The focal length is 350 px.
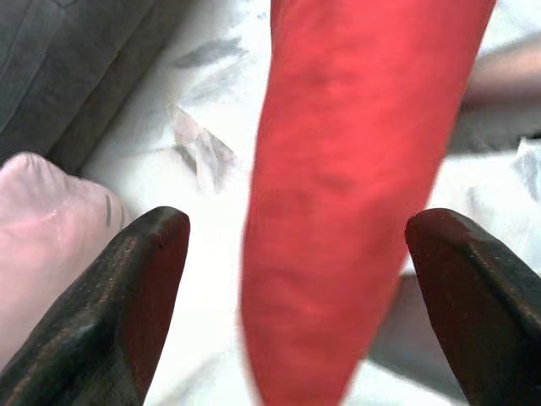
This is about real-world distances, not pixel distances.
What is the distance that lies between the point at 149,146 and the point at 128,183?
0.107 m

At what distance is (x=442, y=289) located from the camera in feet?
0.273

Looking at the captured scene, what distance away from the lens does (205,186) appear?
867 millimetres

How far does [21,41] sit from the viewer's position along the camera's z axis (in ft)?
1.799

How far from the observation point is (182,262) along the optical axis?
0.325ft

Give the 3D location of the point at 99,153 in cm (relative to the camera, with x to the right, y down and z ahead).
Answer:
(-45.2, -12.3, 88.9)

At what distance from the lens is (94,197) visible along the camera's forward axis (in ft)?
2.310

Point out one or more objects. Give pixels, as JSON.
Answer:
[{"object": "pillow", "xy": [339, 186]}]

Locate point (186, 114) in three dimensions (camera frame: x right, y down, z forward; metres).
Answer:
(-0.230, -0.230, 0.910)

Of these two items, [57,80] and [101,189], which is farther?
[101,189]

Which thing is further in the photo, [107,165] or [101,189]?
[107,165]

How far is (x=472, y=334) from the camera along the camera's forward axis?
0.072m

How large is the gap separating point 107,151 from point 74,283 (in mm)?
926

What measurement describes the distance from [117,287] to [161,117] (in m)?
0.921

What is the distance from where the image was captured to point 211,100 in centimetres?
92.1

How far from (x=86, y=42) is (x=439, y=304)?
2.471ft

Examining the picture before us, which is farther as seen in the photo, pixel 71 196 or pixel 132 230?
pixel 71 196

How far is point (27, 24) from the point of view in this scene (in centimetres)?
55.2
